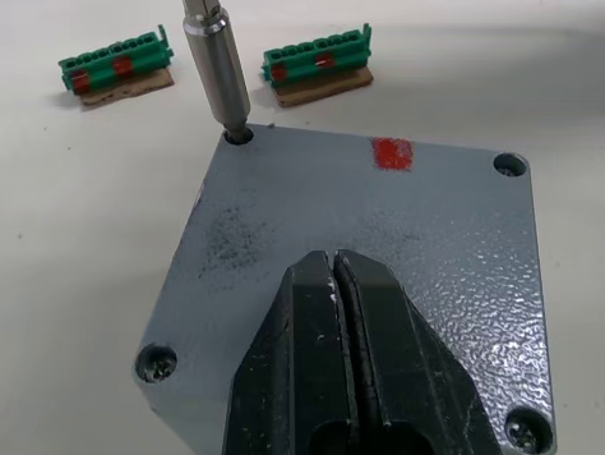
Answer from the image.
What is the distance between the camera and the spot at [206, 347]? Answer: 9 cm
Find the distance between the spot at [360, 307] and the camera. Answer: 8 cm
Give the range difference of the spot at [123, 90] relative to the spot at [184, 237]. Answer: 10 cm
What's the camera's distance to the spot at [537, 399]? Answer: 9 cm
